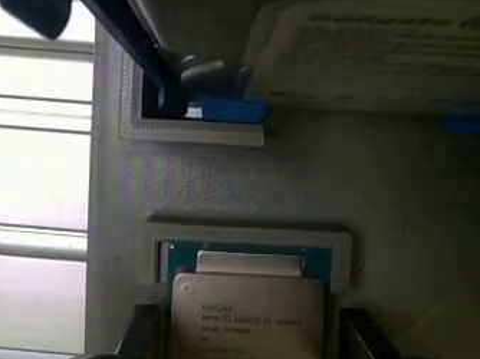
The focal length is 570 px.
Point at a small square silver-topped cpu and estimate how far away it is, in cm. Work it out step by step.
Position in the image: (243, 332)
Edges: (169, 338), (321, 344)
Size in pixels = √((321 - 169)² + (344 - 338)²) = 152 px
Physical size ≈ 4.1 cm
Depth = focal length × physical size / size in pixels = 570 × 4.1 / 152 = 15.4 cm
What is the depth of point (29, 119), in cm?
17.2
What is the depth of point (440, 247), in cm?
16.4
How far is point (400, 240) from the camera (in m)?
0.164
